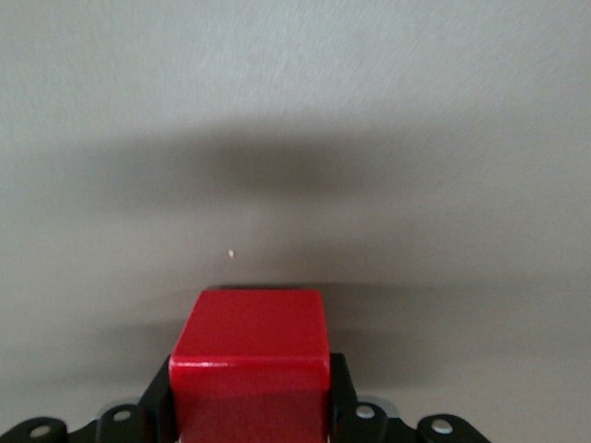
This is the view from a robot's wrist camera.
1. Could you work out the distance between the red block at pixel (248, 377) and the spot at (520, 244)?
roughly 120 millimetres
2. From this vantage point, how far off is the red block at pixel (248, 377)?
roughly 125 millimetres
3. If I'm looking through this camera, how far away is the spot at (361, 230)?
roughly 168 millimetres
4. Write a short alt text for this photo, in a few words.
Red block between black gripper parts
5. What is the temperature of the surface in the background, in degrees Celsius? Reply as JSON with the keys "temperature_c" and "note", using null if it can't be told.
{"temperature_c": null, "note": "The photo doesn't show how warm or cold the surface is."}
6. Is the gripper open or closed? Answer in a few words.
Looks closed on an object
